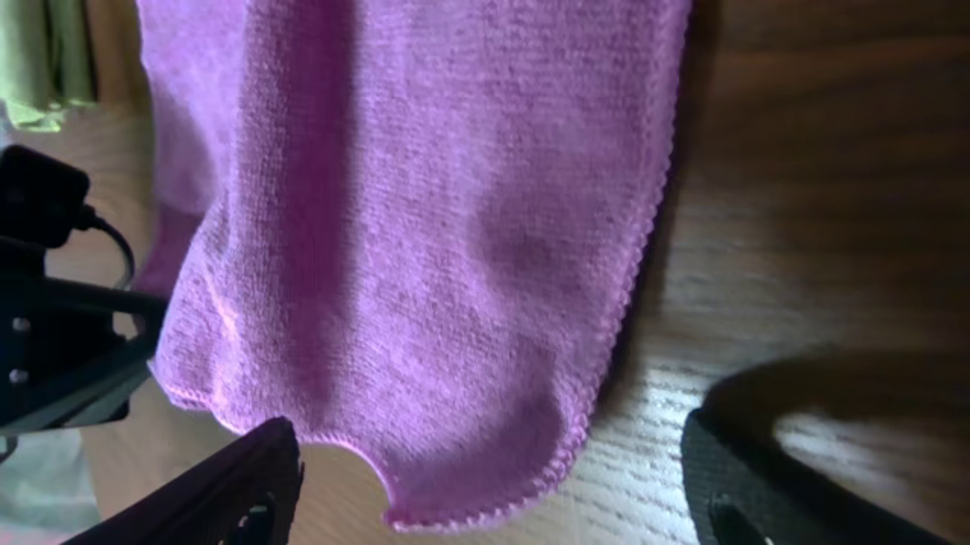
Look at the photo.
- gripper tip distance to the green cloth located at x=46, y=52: 40.3cm
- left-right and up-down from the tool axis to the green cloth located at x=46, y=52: left: 28.6cm, then up: 6.9cm
